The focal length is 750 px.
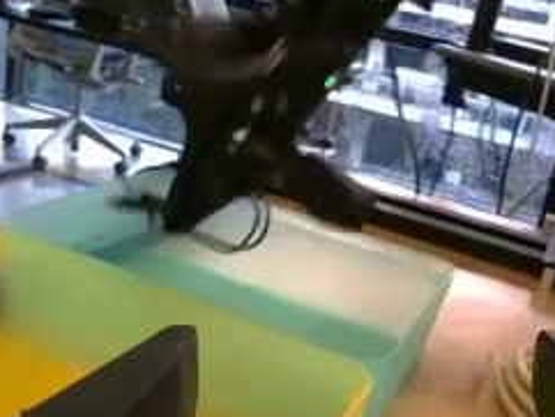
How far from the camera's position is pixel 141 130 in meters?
3.73

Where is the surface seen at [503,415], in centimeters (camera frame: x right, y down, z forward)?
(14.6, 13.4, 47.5)

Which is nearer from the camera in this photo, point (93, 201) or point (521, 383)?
point (521, 383)

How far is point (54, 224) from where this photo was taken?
523 millimetres

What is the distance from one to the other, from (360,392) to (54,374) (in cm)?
18.1

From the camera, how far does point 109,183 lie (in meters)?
0.58

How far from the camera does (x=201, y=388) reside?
1.330 feet

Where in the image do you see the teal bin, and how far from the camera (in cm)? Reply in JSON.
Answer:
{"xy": [323, 279], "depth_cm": 62.0}

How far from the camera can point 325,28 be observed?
0.42m

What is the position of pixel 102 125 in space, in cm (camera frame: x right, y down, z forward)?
(-87.4, -41.3, 376.5)

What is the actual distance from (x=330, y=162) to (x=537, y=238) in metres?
0.46

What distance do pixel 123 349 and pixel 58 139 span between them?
136.24 inches

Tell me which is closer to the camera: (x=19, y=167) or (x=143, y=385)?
(x=143, y=385)

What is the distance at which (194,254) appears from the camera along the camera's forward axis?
623 millimetres

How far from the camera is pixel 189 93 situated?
43.9 centimetres

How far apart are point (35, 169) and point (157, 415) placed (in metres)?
3.57

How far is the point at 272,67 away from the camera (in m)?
0.41
